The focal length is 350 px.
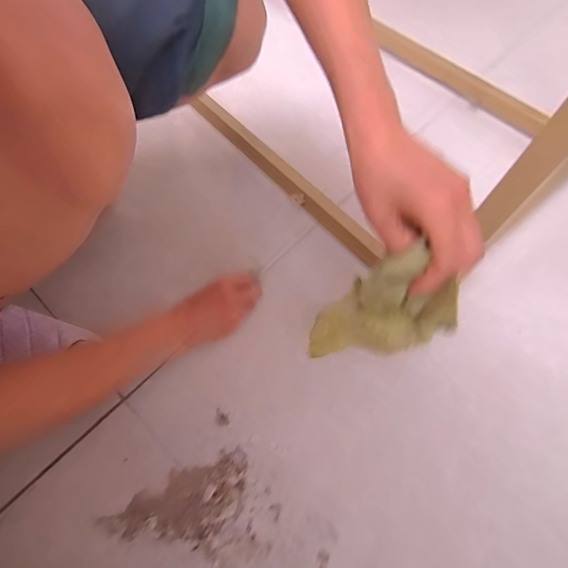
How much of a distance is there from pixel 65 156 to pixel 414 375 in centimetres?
41.5

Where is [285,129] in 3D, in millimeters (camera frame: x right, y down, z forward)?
(3, -296, 679)

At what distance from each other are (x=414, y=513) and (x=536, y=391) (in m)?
0.21

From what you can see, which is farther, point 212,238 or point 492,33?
point 492,33

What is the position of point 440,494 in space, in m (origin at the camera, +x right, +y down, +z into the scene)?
(0.165, 0.223, 0.376)

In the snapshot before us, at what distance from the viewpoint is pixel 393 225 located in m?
0.25

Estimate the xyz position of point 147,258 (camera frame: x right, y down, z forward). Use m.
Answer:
(-0.207, -0.039, 0.537)

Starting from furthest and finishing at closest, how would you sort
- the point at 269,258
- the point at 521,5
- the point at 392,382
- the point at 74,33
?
the point at 521,5
the point at 269,258
the point at 392,382
the point at 74,33

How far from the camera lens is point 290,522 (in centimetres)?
36.3

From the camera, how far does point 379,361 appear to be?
44.5cm

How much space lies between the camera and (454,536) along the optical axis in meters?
0.36

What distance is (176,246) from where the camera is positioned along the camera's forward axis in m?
0.55

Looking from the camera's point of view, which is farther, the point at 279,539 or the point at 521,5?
the point at 521,5

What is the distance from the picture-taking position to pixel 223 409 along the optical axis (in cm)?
41.3

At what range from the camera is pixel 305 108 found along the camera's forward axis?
64.8cm

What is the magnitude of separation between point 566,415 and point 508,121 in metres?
0.51

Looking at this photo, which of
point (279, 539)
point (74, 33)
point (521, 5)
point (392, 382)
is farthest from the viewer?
point (521, 5)

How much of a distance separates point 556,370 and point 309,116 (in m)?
0.55

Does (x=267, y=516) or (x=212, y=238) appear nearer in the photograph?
(x=267, y=516)

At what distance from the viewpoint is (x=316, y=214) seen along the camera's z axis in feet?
1.68

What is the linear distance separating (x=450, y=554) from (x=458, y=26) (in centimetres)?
157.2

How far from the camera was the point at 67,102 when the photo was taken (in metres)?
0.16

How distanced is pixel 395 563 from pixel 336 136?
23.43 inches
